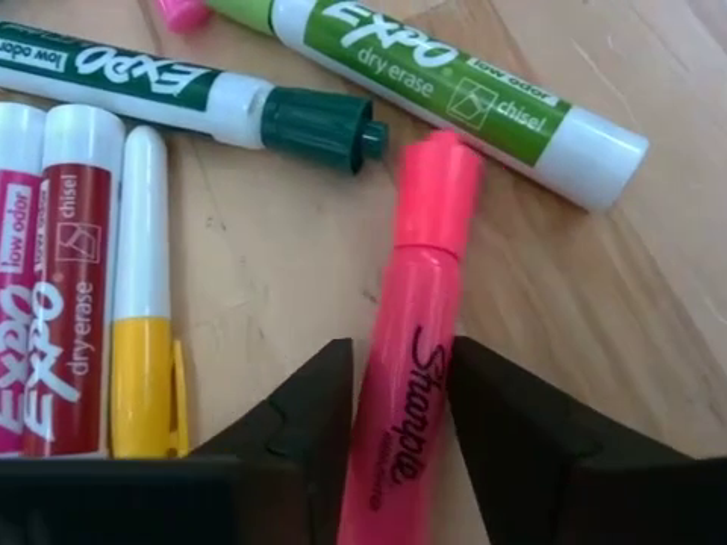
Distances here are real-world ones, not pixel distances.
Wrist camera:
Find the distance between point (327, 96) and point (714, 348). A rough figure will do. 10 centimetres
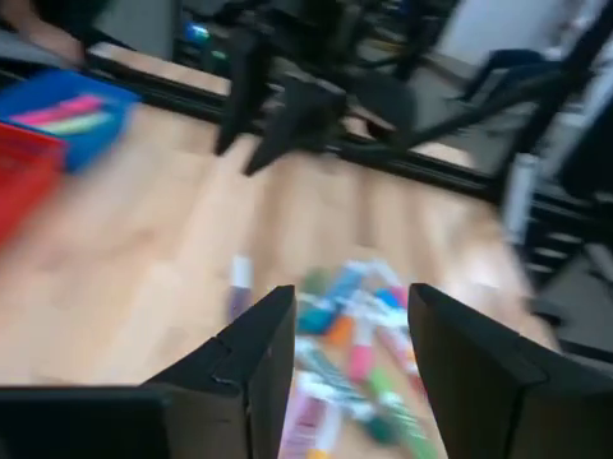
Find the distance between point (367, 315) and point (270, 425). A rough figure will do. 39 centimetres
